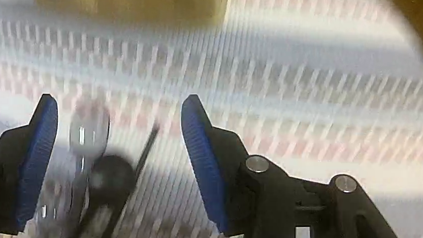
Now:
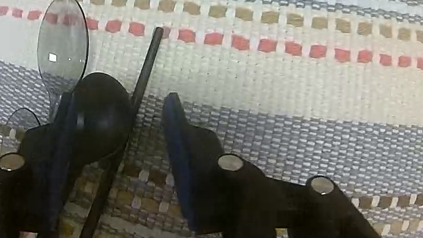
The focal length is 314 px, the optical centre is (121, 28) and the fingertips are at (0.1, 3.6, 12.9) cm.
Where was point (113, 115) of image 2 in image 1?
[123, 178]
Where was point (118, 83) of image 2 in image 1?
[125, 160]
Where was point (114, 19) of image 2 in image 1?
[126, 113]
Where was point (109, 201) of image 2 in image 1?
[112, 237]
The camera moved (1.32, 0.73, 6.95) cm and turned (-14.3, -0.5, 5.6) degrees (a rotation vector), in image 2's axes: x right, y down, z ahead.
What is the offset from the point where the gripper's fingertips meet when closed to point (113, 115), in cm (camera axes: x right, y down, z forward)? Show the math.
Same point in image 1: (123, 178)
Lens distortion: too large to triangulate
Estimated depth ≈ 12.9 cm
Right of the camera = (x − centre x) × depth ÷ focal length = (113 − 121) × 12.9 ÷ 314 = -0.3 cm
Down from the camera = (y − centre y) × depth ÷ focal length = (115 − 28) × 12.9 ÷ 314 = 3.6 cm
Offset = (right, down, depth) − fingertips = (-0.3, 3.6, 12.9) − (0.1, 3.6, 12.9) = (-0.4, 0.0, 0.0) cm
Between the fingers? yes
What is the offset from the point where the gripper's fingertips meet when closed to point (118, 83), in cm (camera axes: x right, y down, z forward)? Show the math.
Same point in image 1: (125, 160)
Lens distortion: too large to triangulate
Estimated depth ≈ 14.2 cm
Right of the camera = (x − centre x) × depth ÷ focal length = (118 − 121) × 14.2 ÷ 314 = -0.1 cm
Down from the camera = (y − centre y) × depth ÷ focal length = (83 − 28) × 14.2 ÷ 314 = 2.5 cm
Offset = (right, down, depth) − fingertips = (-0.1, 2.5, 14.2) − (0.1, 3.6, 12.9) = (-0.2, -1.1, 1.3) cm
Between the fingers? no
